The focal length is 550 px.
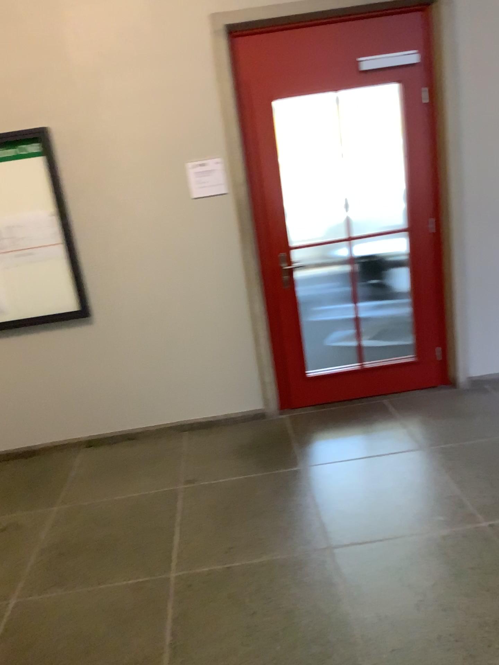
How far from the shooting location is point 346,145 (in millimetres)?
3367

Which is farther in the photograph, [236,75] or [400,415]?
[400,415]

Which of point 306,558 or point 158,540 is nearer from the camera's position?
point 306,558

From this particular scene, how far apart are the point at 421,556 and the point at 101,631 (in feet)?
4.21

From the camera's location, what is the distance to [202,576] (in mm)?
2287

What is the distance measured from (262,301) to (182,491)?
1.28m

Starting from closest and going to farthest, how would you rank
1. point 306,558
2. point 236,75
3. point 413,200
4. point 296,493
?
1. point 306,558
2. point 296,493
3. point 236,75
4. point 413,200

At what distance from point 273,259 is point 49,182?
1.43 metres

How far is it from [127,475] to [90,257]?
1334 mm

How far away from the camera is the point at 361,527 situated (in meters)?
2.46

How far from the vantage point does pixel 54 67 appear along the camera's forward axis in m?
3.12

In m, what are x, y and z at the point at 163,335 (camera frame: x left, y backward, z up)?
(0.54, -3.54, -0.06)

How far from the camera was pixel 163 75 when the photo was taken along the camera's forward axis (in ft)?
10.4

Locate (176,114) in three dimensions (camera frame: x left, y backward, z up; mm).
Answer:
(418, -3213, 1232)

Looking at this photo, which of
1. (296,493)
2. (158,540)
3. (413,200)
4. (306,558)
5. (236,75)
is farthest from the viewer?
(413,200)

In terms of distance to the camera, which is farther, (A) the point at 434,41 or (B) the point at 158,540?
(A) the point at 434,41

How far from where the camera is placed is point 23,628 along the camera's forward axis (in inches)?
84.6

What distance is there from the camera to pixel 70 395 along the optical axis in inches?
141

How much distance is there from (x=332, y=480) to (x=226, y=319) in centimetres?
123

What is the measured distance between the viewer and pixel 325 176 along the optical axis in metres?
3.40

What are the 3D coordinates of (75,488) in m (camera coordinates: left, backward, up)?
(0.99, -3.15, -0.93)

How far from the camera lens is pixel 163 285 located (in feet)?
11.4

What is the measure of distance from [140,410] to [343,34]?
2.64m
